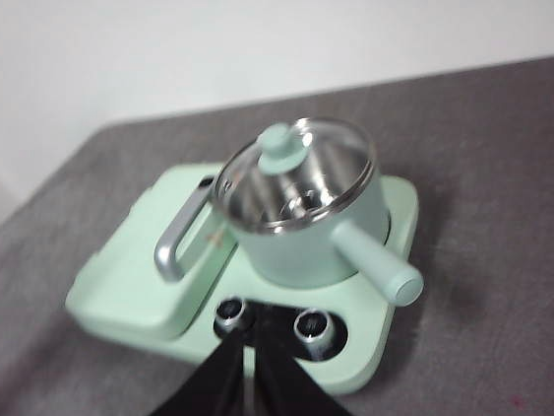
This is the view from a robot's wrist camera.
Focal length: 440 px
- Figure out the length of the lid seen at x=305, y=170. (in cm) Tell me briefly.
- I'd guess 14.9 centimeters.
- What's the camera's distance to the lid seen at x=305, y=170 (cm)? Tell me briefly.
- 42.9 centimeters, roughly.
